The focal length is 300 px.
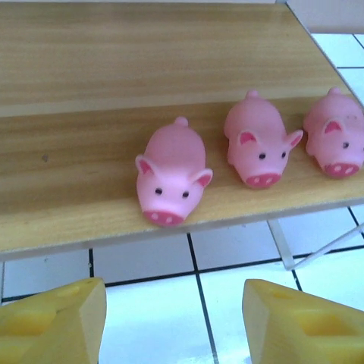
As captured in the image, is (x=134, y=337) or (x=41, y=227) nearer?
(x=41, y=227)

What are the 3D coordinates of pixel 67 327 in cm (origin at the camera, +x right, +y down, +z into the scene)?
(-2.4, 3.1, 6.3)

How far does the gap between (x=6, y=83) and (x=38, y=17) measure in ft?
0.232

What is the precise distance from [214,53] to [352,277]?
266 millimetres

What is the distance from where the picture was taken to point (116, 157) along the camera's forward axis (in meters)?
0.156

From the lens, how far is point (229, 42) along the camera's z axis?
0.227 metres

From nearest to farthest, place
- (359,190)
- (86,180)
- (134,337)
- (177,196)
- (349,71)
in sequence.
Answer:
(177,196), (86,180), (359,190), (134,337), (349,71)

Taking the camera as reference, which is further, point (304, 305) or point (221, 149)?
point (221, 149)

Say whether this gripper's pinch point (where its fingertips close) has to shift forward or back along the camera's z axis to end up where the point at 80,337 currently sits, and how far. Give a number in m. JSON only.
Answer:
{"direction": "back", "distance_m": 0.023}

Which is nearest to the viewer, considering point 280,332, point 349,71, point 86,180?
point 280,332

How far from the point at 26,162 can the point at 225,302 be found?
0.219 meters

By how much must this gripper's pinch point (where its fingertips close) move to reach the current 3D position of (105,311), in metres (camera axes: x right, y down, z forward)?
(-0.022, 0.006, -0.001)

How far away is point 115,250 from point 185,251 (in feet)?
0.229

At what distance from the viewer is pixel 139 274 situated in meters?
0.285

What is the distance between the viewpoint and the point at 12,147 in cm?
15.0

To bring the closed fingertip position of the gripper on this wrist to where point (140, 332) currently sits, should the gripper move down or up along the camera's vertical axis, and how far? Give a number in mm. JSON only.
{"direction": "down", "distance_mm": 97}

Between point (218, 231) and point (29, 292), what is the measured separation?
0.191 meters

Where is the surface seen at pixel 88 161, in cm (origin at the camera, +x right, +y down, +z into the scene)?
(-4.8, -1.1, 15.2)

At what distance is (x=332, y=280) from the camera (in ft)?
1.023

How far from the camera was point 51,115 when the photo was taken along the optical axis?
6.48 inches

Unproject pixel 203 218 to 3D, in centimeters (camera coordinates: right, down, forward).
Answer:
(1.0, 1.7, 14.5)

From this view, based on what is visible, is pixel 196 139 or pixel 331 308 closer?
pixel 331 308

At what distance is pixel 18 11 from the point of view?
0.695 ft

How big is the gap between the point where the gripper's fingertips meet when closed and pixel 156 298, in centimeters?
19.7

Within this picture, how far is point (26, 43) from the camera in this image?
0.194m

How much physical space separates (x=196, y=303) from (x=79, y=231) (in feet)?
0.600

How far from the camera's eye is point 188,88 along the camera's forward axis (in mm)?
192
